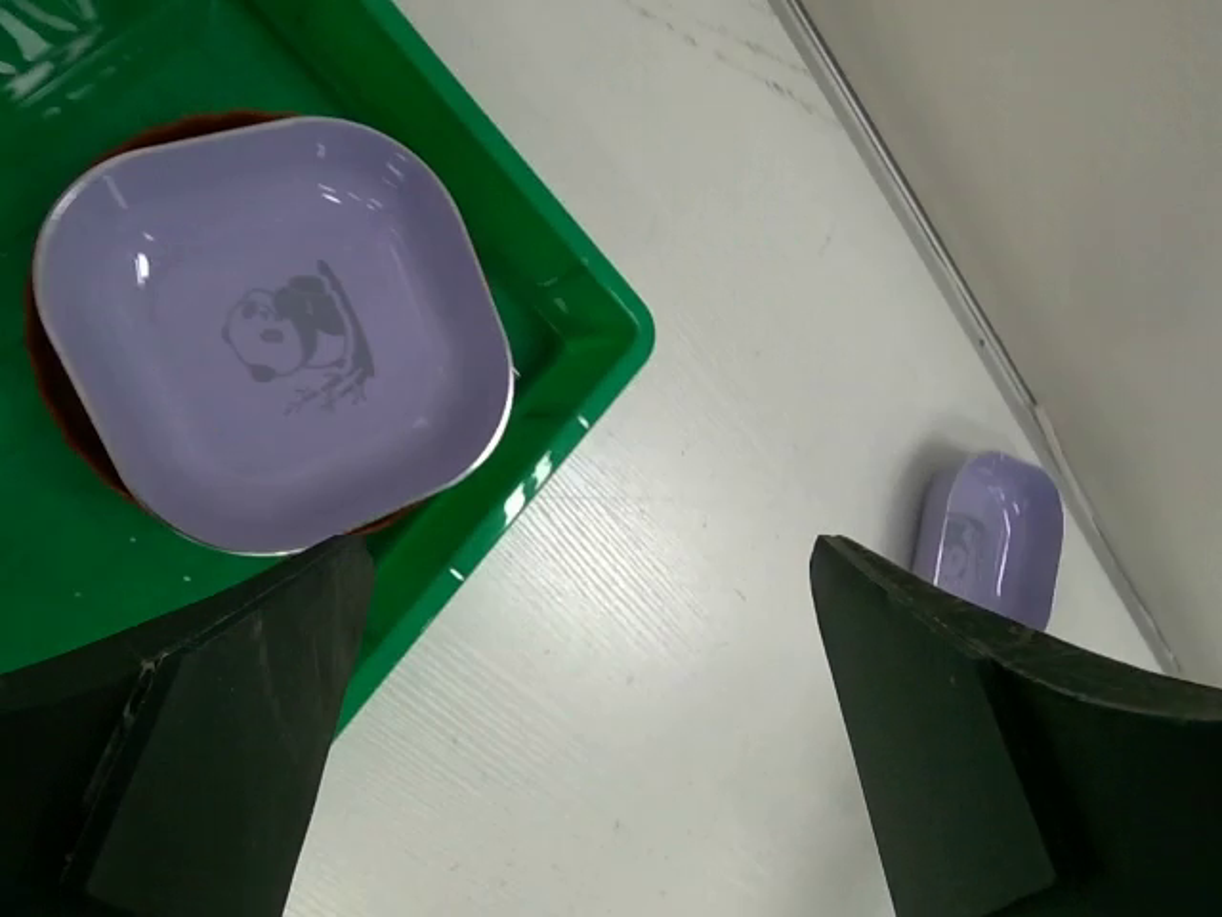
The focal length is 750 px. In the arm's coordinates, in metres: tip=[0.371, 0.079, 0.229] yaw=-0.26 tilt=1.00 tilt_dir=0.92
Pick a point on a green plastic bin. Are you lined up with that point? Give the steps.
Green plastic bin: pixel (96, 71)
Going straight down, the gripper lands at: (391, 513)
Error right in the image ≈ -0.097 m
Error up in the image ≈ 0.170 m
Image right, in the arm's axes = (cos(yaw), sin(yaw)) = (cos(-0.26), sin(-0.26)) = (0.966, -0.257)
Image up, in the arm's axes = (-sin(yaw), cos(yaw)) = (0.257, 0.966)
Move = error right * image right + error up * image up = -0.097 * (0.966, -0.257) + 0.170 * (0.257, 0.966) = (-0.050, 0.189) m
Goal = tip + move = (0.371, 0.079) + (-0.050, 0.189) = (0.321, 0.268) m
Length of the move = sqrt((-0.050)^2 + 0.189^2) = 0.196 m
Lined up (within 0.02 m)? 0.196 >= 0.02, so no
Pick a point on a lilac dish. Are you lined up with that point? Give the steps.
Lilac dish: pixel (270, 314)
Going straight down, the gripper lands at: (391, 513)
Error right in the image ≈ -0.040 m
Error up in the image ≈ 0.077 m
Image right, in the arm's axes = (cos(yaw), sin(yaw)) = (cos(-0.26), sin(-0.26)) = (0.966, -0.257)
Image up, in the arm's axes = (-sin(yaw), cos(yaw)) = (0.257, 0.966)
Move = error right * image right + error up * image up = -0.040 * (0.966, -0.257) + 0.077 * (0.257, 0.966) = (-0.019, 0.085) m
Goal = tip + move = (0.371, 0.079) + (-0.019, 0.085) = (0.352, 0.164) m
Length of the move = sqrt((-0.019)^2 + 0.085^2) = 0.087 m
Lined up (within 0.02 m)? 0.087 >= 0.02, so no
